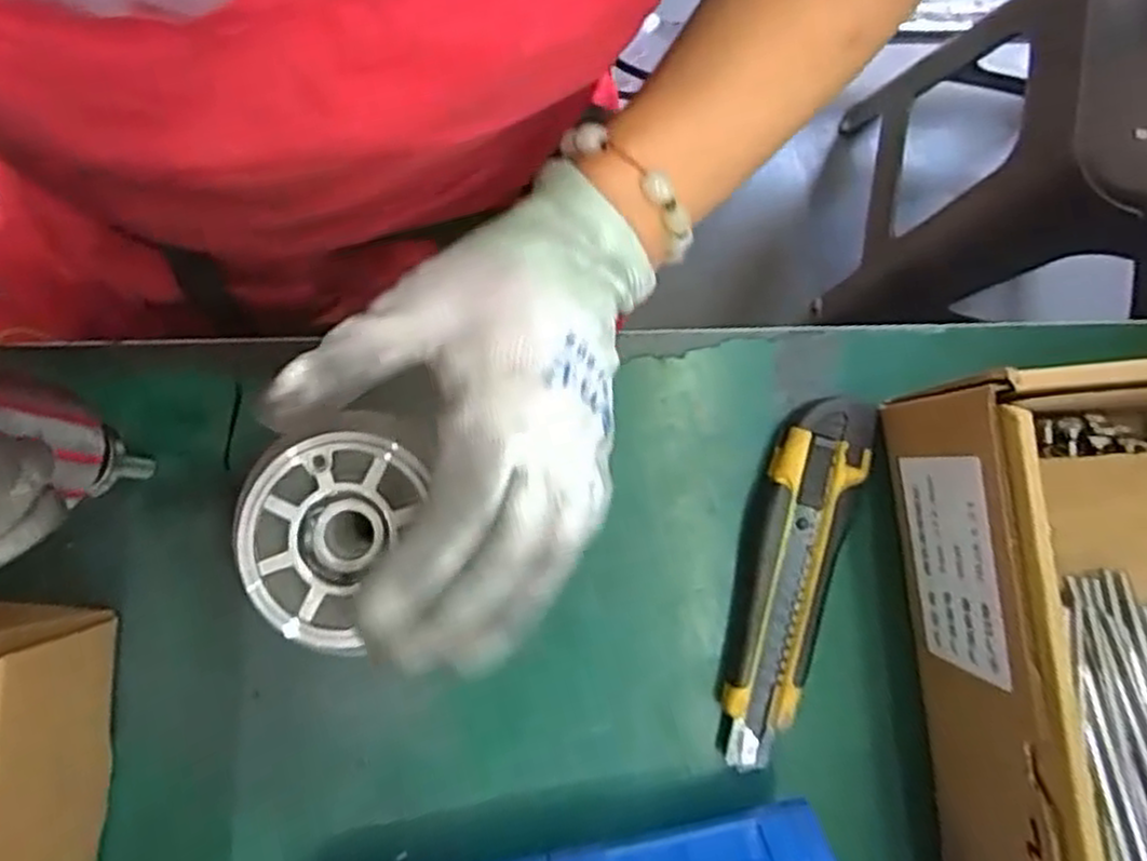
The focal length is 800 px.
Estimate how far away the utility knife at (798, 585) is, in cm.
34.9
